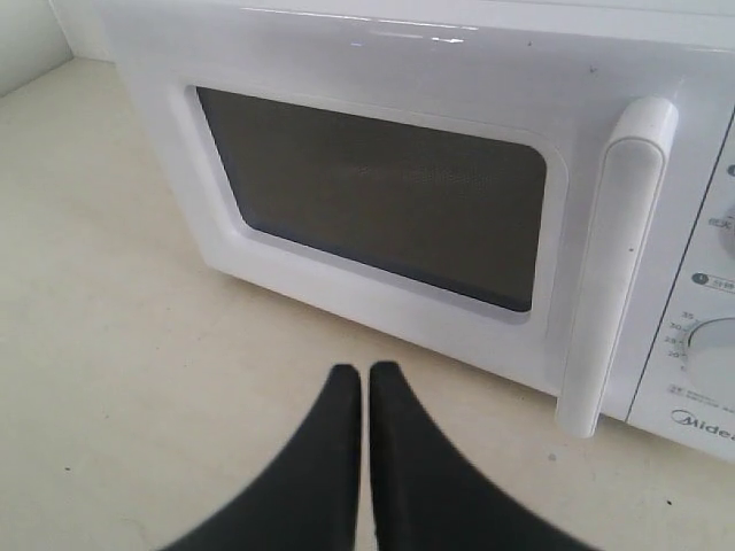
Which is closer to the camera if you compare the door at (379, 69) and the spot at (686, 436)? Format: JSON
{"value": "door at (379, 69)"}
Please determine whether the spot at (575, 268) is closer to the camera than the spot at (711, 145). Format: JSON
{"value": false}
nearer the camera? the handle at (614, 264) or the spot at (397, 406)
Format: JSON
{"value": "spot at (397, 406)"}
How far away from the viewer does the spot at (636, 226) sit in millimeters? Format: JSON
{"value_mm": 215}
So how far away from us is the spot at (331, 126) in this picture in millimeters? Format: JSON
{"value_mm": 314}
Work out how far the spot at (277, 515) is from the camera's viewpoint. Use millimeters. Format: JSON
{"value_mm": 65}
